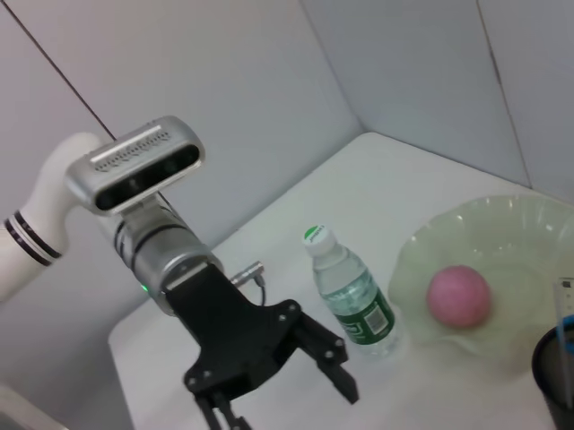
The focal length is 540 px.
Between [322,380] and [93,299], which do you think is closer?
[322,380]

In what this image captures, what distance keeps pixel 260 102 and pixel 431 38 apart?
0.35 metres

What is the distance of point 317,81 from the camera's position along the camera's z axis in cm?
96.5

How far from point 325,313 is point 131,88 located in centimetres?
44.8

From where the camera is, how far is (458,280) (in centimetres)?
57.2

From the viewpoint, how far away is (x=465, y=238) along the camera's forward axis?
65.6 cm

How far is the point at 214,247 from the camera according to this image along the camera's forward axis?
982 millimetres

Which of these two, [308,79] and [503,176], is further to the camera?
[308,79]

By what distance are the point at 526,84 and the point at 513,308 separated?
239mm

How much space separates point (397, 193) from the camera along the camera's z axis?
833mm

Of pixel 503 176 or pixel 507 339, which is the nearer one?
pixel 507 339

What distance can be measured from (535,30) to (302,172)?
1.790 feet

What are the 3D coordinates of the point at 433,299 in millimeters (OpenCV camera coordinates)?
(151, 89, 584)

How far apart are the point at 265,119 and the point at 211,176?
5.39 inches

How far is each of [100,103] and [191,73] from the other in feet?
0.48

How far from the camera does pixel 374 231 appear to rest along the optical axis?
0.79 metres

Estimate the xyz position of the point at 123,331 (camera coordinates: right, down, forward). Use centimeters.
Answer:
(-28.2, 19.1, 90.7)

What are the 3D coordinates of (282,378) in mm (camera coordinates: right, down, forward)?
(-12, 199, 667)

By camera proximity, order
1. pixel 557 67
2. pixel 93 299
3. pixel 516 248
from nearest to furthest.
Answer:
1. pixel 557 67
2. pixel 516 248
3. pixel 93 299

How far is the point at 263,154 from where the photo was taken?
96.7 cm

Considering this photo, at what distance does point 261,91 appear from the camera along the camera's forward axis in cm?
92.5

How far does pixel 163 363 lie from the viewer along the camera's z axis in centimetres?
79.7

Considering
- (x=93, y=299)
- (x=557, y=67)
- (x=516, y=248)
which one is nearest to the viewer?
(x=557, y=67)
